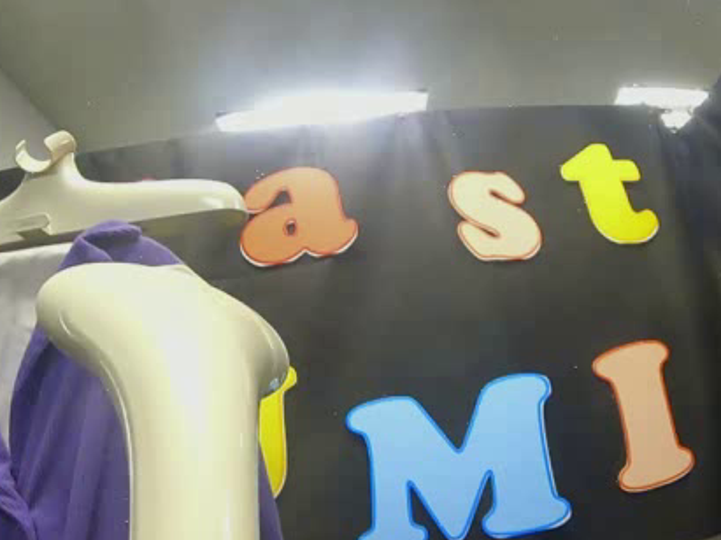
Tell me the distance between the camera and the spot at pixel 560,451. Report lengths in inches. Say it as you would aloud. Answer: Thirty-five inches.
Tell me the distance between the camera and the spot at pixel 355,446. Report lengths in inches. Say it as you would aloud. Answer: Thirty-six inches.
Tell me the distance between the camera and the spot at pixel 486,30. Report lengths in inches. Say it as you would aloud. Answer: One hundred ten inches.
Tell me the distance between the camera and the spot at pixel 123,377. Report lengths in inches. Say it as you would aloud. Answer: Five inches.
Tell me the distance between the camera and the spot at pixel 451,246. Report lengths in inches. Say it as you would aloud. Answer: Forty-four inches.
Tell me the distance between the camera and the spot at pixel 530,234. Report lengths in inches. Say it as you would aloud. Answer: Forty-four inches.
